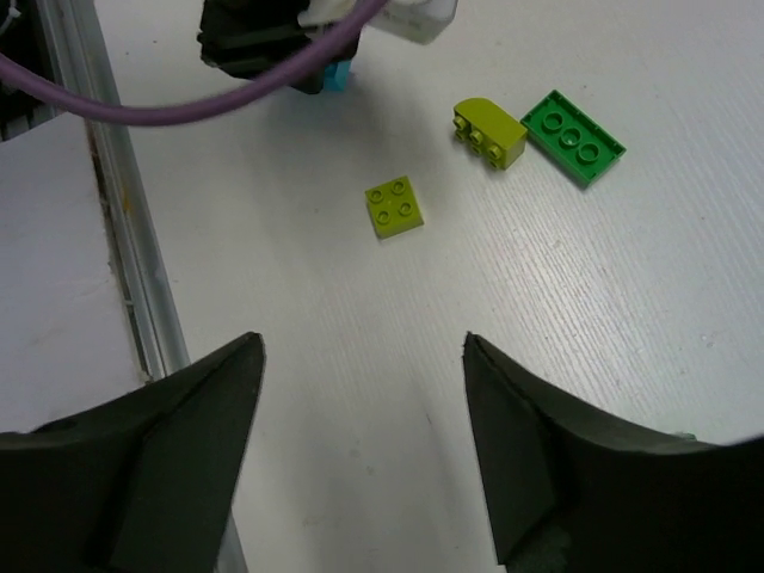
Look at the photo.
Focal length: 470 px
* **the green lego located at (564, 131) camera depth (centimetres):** 31.0
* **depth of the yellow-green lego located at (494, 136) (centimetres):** 29.8
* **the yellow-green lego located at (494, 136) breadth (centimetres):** 3.2
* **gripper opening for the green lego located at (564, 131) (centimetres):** 3.4
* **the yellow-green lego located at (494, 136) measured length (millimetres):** 54
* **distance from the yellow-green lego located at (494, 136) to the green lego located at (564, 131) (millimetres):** 51
